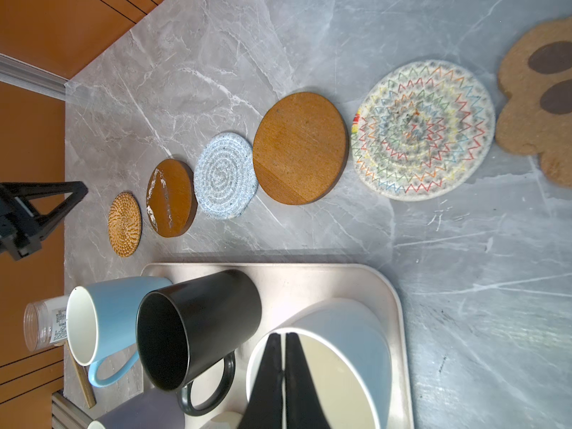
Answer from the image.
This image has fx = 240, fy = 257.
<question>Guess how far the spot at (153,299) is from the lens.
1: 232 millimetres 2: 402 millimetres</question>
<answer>1</answer>
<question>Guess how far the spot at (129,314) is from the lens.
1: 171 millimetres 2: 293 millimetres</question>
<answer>2</answer>
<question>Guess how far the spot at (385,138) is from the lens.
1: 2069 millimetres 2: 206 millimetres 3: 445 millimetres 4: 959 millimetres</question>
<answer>2</answer>
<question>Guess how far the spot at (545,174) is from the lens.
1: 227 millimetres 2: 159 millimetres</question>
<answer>2</answer>
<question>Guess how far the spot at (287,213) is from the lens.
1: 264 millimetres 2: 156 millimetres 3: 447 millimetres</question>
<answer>1</answer>
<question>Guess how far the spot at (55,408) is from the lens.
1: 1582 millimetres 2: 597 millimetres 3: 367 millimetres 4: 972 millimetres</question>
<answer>2</answer>
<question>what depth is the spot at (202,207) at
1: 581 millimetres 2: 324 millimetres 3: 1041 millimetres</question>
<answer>2</answer>
